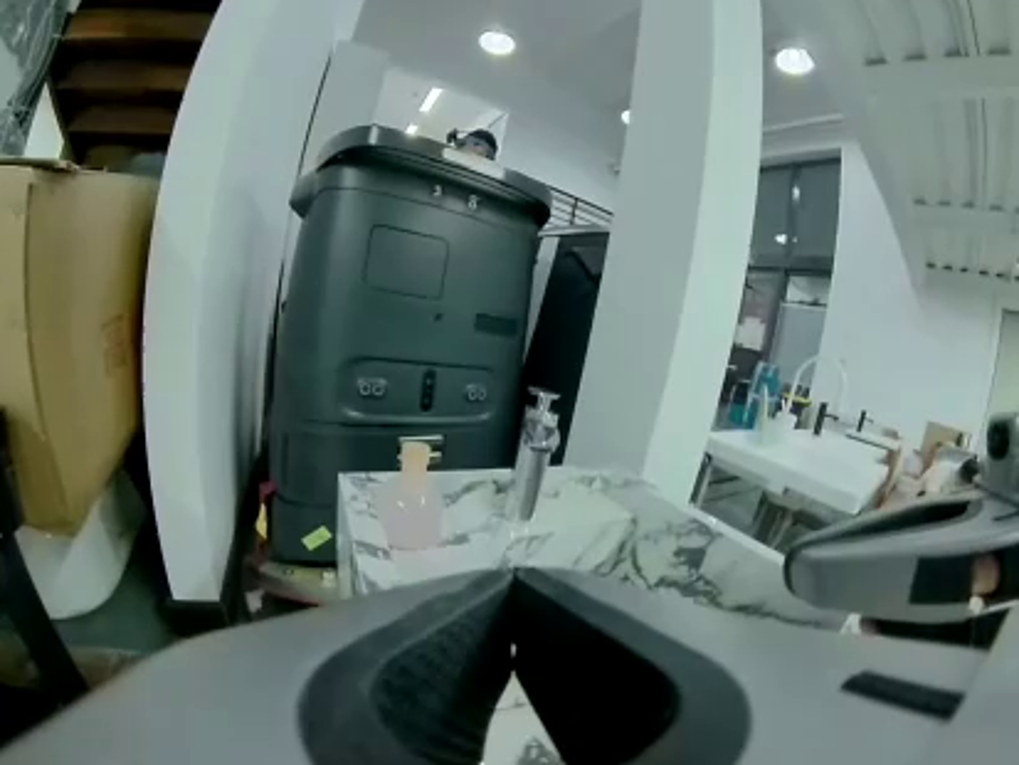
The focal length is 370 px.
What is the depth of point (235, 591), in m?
0.616
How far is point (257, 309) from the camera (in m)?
0.948
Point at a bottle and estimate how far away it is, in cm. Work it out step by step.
Position in the image: (410, 504)
Endpoints: (409, 440), (409, 549)
Apparent size = 549 - 440 = 109 px
Actual size: about 11.4 cm
Depth = focal length * actual size / apparent size = 370 * 11.4 / 109 = 38.7 cm
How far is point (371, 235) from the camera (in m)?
0.626
